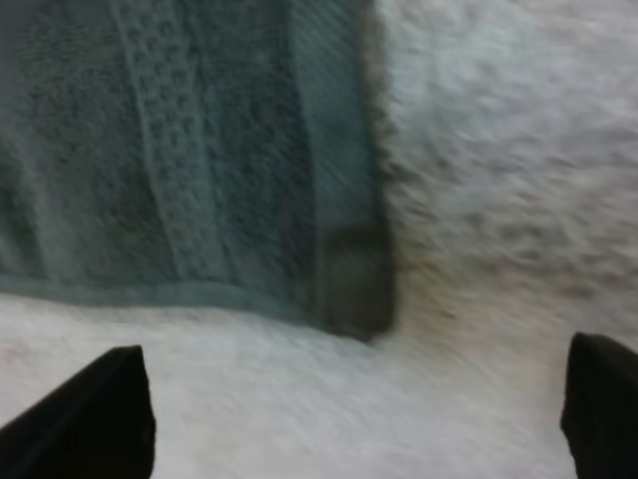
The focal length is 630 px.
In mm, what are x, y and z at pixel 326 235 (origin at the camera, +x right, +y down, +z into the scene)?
(2, -1, 155)

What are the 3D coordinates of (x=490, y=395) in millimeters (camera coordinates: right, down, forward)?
(39, 35, 142)

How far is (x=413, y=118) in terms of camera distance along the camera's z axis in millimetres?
135

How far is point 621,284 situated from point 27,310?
0.212 m

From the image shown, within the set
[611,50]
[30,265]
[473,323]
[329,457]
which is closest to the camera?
[611,50]

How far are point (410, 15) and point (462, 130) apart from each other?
2.5 centimetres

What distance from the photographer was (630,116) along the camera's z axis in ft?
0.368

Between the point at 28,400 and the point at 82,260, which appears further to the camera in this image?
the point at 28,400

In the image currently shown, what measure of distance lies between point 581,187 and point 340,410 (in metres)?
0.086

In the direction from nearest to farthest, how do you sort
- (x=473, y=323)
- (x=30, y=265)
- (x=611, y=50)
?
(x=611, y=50) < (x=473, y=323) < (x=30, y=265)

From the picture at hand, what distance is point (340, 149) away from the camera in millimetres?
146

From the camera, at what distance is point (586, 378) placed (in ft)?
0.315

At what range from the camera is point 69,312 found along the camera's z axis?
22.9 centimetres

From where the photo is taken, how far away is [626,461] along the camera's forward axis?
0.086 metres

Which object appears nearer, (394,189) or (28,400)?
(394,189)

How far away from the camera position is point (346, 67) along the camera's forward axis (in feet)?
0.456

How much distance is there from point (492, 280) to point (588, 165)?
31 millimetres

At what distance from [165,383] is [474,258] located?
0.121 metres

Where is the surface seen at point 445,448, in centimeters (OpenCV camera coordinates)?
(3.1, 5.1, 15.3)

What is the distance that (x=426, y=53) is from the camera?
0.129m

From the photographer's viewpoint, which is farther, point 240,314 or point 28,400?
point 28,400

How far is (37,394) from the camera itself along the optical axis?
0.262 metres

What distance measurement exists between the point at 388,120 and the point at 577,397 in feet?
0.225
